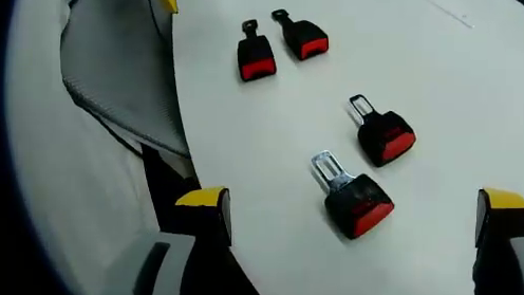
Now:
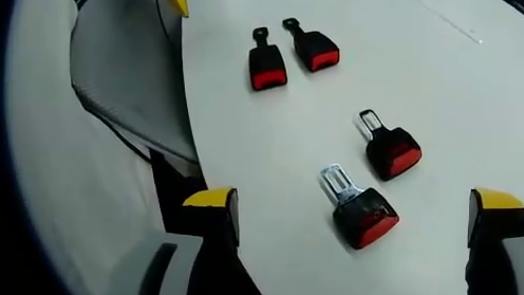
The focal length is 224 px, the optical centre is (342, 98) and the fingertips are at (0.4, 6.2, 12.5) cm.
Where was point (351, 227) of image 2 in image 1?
[344, 215]
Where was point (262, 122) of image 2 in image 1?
[252, 112]
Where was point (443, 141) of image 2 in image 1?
[436, 124]
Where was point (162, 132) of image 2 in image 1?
[153, 127]
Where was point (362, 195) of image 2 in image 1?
[355, 181]
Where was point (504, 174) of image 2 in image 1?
[501, 158]
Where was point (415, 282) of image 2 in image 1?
[415, 272]
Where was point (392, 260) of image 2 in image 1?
[389, 250]
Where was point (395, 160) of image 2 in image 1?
[388, 144]
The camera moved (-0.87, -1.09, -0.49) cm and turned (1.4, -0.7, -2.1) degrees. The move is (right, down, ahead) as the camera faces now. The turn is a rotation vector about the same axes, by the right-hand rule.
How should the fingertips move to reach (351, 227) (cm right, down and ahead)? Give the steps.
In image 1: (344, 215)
Lens distortion: too large to triangulate
Depth by eye ~ 17.8 cm
Right of the camera ~ 0.9 cm
Down from the camera ~ 11.6 cm
From the fingertips = (right, down, depth) - fingertips = (0.9, 11.6, 17.8) - (0.4, 6.2, 12.5) = (0.5, 5.4, 5.3) cm
Is that point where the fingertips would close? no
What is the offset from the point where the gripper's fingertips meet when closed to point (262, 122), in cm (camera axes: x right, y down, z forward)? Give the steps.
In image 1: (252, 112)
Lens distortion: small
With the camera's turn undone = (252, 112) rotated by (-1.4, 0.7, 2.1) degrees = (254, 114)
Parallax in x = 254 - 262 = -8 px, too small to triangulate
Depth by eye ~ 26.6 cm
Right of the camera ~ -9.9 cm
Down from the camera ~ 3.0 cm
From the fingertips = (right, down, depth) - fingertips = (-9.9, 3.0, 26.6) - (0.4, 6.2, 12.5) = (-10.3, -3.2, 14.1) cm
Is that point where the fingertips would close? no
